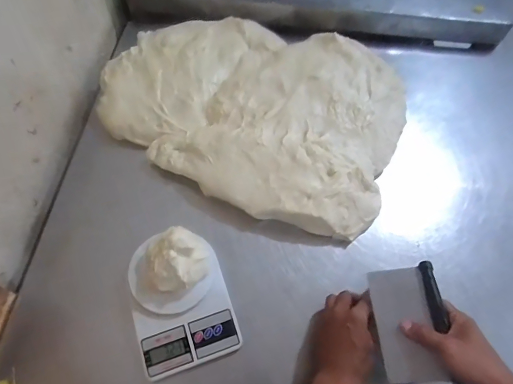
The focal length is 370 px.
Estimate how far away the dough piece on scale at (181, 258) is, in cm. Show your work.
Edges: (176, 226), (176, 290)
Actual span ≈ 9.7 cm
Apparent span = 290 - 226 = 64 px
Distance from the camera = focal length * actual span / apparent span = 370 * 9.7 / 64 = 56.1 cm
